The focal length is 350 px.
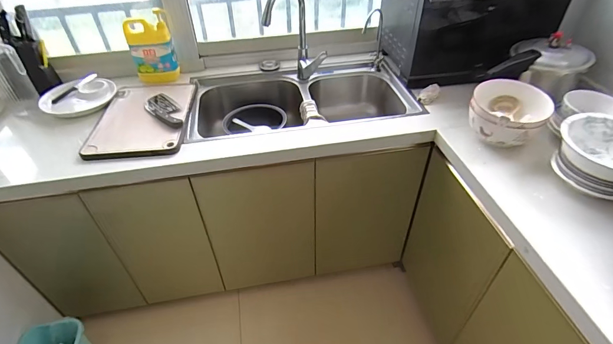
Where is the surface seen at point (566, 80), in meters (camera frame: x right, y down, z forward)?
(0.788, -0.278, 1.069)

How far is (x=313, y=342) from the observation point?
1478 millimetres

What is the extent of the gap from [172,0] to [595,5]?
56.56 inches

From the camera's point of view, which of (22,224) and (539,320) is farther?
(22,224)

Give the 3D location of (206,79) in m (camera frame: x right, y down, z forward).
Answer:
(-0.401, -0.373, 1.419)

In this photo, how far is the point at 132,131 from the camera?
1.053 metres

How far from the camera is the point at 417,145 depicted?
1.183 meters

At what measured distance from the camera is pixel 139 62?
1260 mm

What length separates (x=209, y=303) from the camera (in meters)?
1.560

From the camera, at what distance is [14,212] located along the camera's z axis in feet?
3.723

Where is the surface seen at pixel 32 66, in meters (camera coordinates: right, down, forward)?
(-0.921, -0.354, 1.188)

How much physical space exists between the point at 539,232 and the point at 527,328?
11.68 inches

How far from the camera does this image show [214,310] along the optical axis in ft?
5.061

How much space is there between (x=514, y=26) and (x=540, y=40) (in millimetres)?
241

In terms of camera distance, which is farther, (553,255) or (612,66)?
(612,66)

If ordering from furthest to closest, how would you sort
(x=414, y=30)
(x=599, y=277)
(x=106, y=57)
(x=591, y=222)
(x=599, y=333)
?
(x=106, y=57)
(x=414, y=30)
(x=591, y=222)
(x=599, y=277)
(x=599, y=333)

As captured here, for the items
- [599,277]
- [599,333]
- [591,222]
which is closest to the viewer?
[599,333]

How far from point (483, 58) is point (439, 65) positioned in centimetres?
16.8

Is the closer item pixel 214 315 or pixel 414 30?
pixel 414 30

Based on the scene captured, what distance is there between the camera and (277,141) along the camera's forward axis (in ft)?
4.083

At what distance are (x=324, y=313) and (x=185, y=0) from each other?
1362 millimetres

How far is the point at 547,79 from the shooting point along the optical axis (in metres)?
1.084

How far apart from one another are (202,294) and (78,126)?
2.770ft
